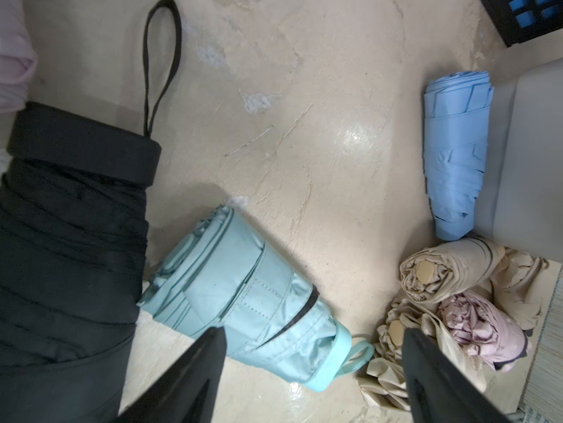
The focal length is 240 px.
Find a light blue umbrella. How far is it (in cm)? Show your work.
Location: (459, 96)
Endpoints: (423, 155), (486, 156)
Span in pixels = sqrt((486 - 423)^2 + (156 - 155)^2) = 63 px
Actual span ≈ 6.3 cm
Distance from the camera = focal length * actual span / span in pixels = 240 * 6.3 / 63 = 24.0 cm
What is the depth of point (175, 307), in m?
0.125
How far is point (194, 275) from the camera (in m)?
0.126
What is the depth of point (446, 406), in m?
0.070
